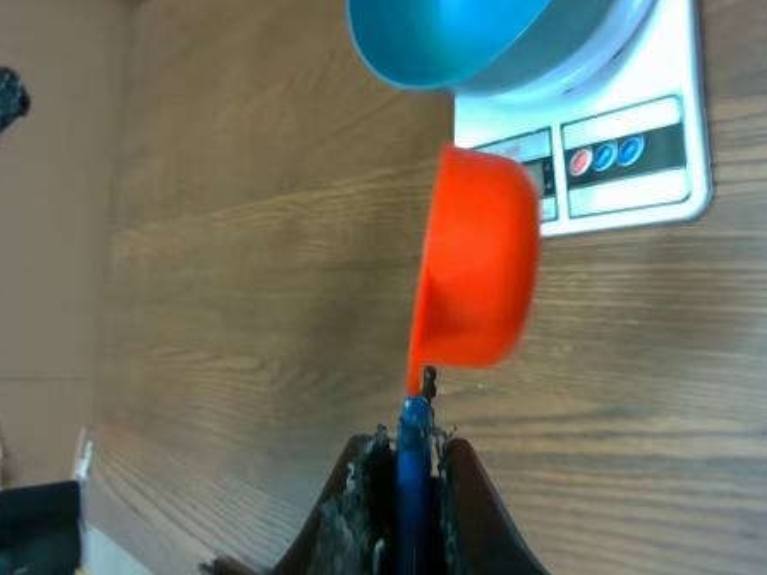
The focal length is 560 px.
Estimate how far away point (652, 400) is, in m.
0.292
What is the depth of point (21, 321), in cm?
78.3
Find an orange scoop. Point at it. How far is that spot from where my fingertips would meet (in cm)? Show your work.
Where the fingertips would meet: at (426, 467), depth ≈ 9.5 cm
Orange scoop: at (479, 263), depth ≈ 13.5 cm
Ahead = object depth − fingertip depth = 13.5 − 9.5 = 4.0 cm
Right of the fingertips ≈ 1.3 cm
Down from the fingertips ≈ -3.5 cm
Distance = √(ahead² + right² + down²) = √(4.0² + 1.3² + (-3.5)²) = 5.5 cm
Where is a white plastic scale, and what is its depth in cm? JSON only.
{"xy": [601, 126], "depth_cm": 30.6}
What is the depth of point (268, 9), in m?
0.613
